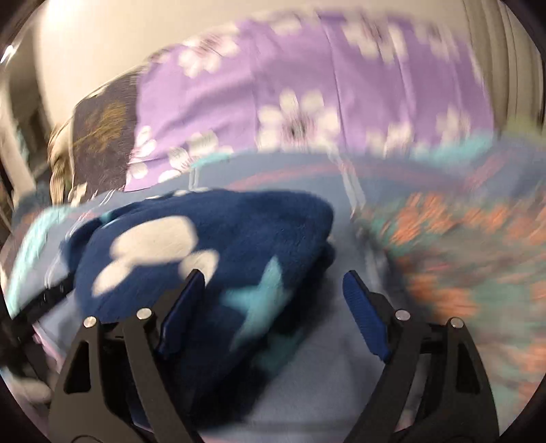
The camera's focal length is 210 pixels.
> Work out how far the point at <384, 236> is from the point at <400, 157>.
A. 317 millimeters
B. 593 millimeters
A.
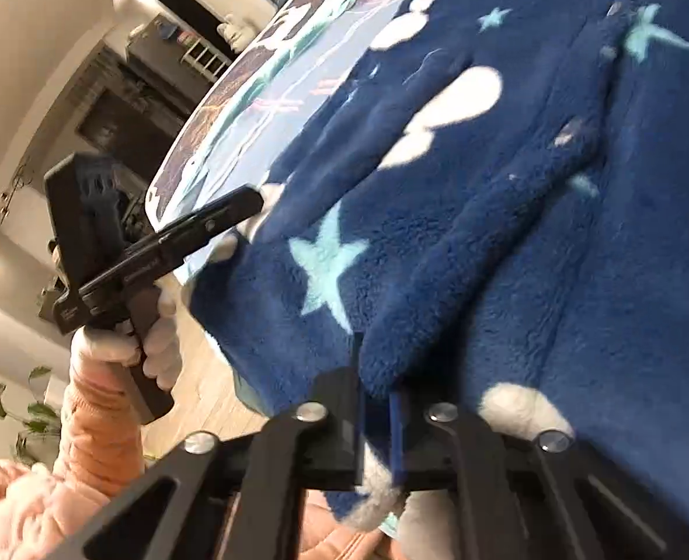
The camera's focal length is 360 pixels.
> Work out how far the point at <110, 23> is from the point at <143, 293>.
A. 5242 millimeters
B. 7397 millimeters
A.
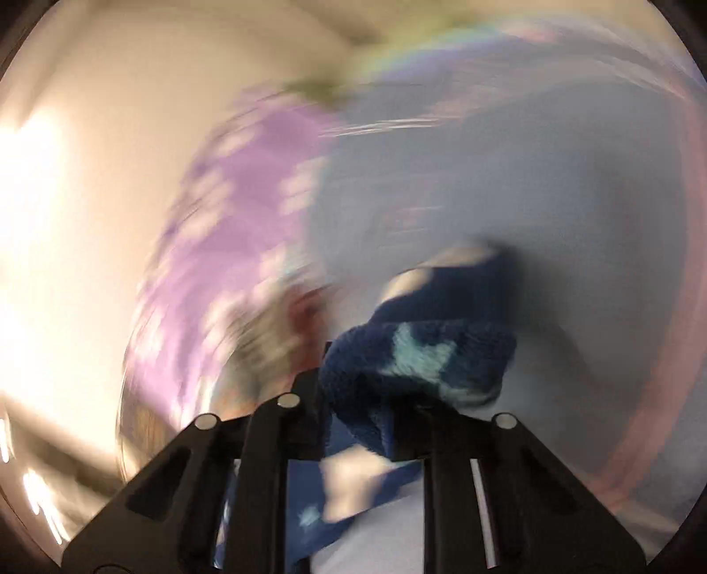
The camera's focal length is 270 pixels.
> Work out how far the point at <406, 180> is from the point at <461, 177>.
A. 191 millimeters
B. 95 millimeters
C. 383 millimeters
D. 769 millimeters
B.
